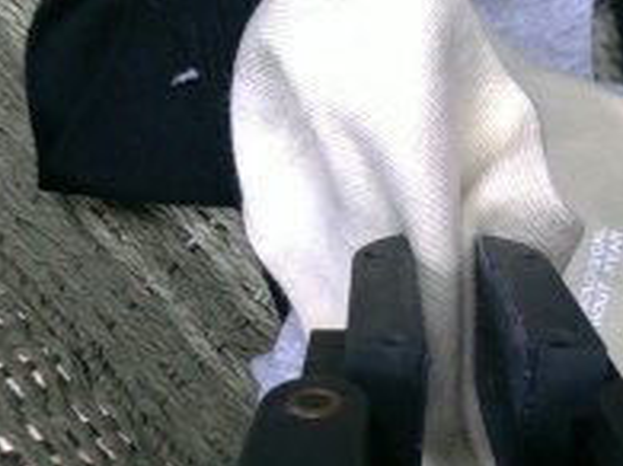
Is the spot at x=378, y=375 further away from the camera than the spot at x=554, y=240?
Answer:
nope
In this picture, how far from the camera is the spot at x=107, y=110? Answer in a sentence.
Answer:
Seen from the camera, the spot at x=107, y=110 lies at a depth of 20cm.
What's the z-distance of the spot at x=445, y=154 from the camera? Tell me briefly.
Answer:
The depth at the spot at x=445, y=154 is 10cm.
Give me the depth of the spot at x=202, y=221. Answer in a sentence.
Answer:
The spot at x=202, y=221 has a depth from the camera of 20cm.
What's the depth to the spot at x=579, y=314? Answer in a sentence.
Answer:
The z-distance from the camera to the spot at x=579, y=314 is 8cm.
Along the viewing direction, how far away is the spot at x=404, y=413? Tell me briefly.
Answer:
The depth at the spot at x=404, y=413 is 8cm.
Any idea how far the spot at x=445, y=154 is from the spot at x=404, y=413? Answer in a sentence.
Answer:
The vector from the spot at x=445, y=154 to the spot at x=404, y=413 has a length of 4cm.
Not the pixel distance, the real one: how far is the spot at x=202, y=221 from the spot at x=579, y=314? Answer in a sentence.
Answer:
The real-world distance between the spot at x=202, y=221 and the spot at x=579, y=314 is approximately 14cm.
